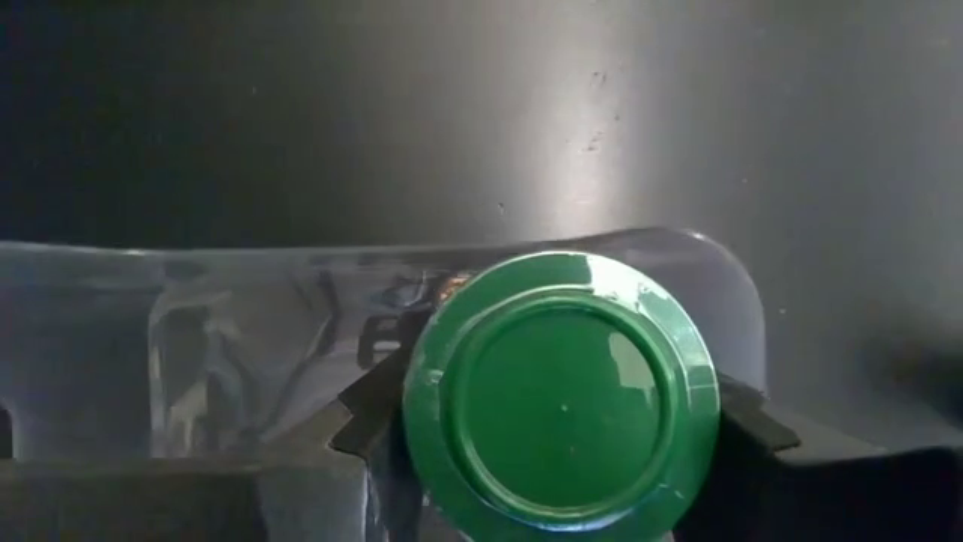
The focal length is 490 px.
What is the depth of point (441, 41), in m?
0.19
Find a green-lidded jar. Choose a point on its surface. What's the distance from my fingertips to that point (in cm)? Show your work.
Where the fingertips would meet: pixel (536, 358), depth ~ 10.9 cm
Green-lidded jar: pixel (562, 392), depth ~ 6.6 cm
Forward = object depth - fingertip depth = 6.6 - 10.9 = -4.3 cm
Right of the fingertips ~ -0.1 cm
Down from the fingertips ~ -0.3 cm
Distance = sqrt(forward**2 + right**2 + down**2) = sqrt((-4.3)**2 + (-0.1)**2 + (-0.3)**2) = 4.3 cm
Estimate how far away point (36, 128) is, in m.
0.19
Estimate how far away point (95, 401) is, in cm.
17.5
